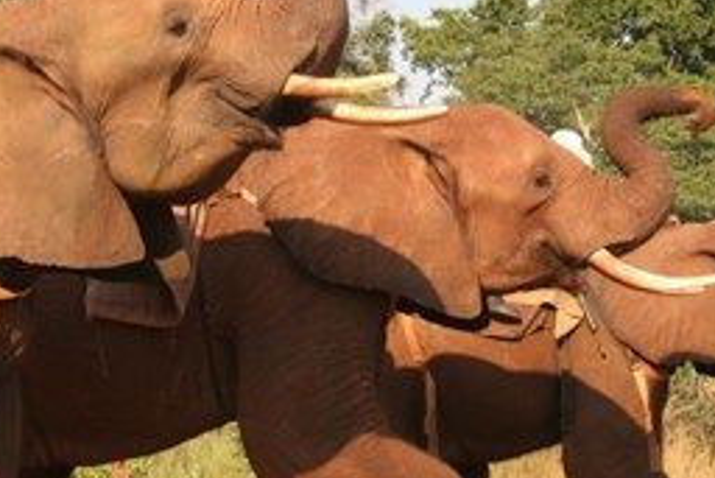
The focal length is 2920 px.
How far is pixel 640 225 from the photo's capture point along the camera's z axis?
12.2m

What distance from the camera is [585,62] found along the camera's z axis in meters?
34.1

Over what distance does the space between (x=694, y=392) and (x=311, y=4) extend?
53.3ft

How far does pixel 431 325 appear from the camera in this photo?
1372 cm

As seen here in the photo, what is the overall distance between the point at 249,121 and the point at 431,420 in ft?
12.7

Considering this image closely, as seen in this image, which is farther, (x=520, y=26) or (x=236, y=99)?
(x=520, y=26)

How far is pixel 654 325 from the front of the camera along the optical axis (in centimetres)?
1422

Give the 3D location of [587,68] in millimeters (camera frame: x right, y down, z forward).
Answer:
(2599, -1926, 33329)

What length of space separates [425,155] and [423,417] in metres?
1.81

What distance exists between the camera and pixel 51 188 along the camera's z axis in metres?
9.68

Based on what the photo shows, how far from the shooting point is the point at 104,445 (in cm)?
1193

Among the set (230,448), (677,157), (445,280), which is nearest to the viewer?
(445,280)

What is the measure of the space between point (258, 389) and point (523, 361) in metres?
2.79

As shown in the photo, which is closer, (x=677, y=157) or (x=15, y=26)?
(x=15, y=26)

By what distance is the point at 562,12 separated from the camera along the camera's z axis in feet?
118

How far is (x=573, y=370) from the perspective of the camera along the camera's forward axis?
13783mm

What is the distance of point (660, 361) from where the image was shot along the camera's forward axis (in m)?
14.2

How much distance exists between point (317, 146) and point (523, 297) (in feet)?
7.80

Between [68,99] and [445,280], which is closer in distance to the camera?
[68,99]

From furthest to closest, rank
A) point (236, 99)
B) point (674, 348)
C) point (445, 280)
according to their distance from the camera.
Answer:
point (674, 348) → point (445, 280) → point (236, 99)

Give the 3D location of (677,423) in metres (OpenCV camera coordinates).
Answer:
(2.66, 1.54, 24.57)

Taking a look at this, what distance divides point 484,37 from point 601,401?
23058mm

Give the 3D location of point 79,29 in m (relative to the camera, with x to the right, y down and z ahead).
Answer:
(-0.93, -0.71, 9.81)
